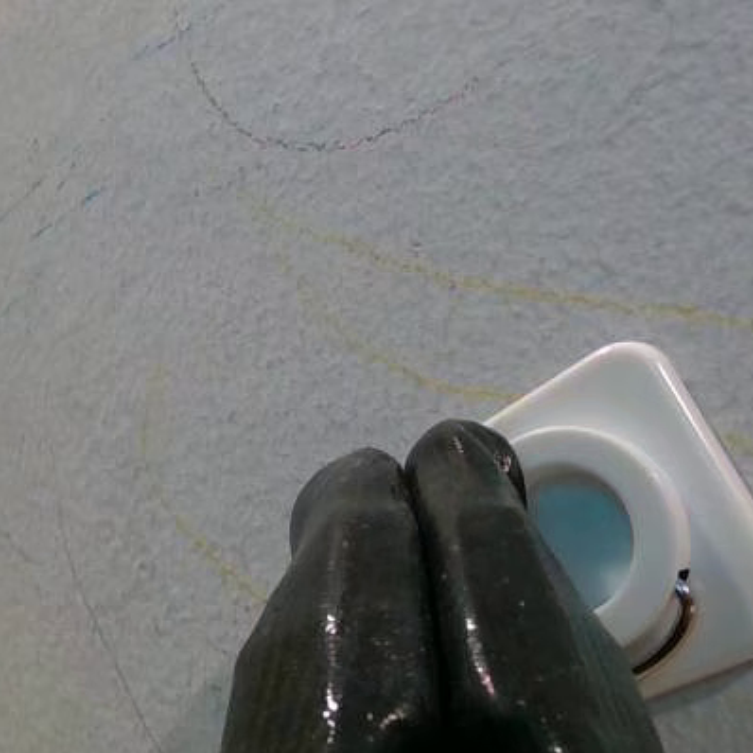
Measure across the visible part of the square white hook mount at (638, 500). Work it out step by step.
Actual size ≈ 4.1 cm
Endpoints: (559, 373), (742, 667)
Size in the image = √((742 − 559)² + (667 − 373)²) = 346 px
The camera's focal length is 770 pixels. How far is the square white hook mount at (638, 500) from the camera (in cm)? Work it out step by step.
Depth = focal length × actual size ÷ size in the image = 770 × 4.1 ÷ 346 = 9.1 cm
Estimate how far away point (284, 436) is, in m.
0.134
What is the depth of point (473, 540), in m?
0.079
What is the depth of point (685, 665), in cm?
8.8
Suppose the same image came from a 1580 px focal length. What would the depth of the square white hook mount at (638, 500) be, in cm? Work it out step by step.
Depth = focal length × actual size ÷ size in the image = 1580 × 4.1 ÷ 346 = 18.7 cm
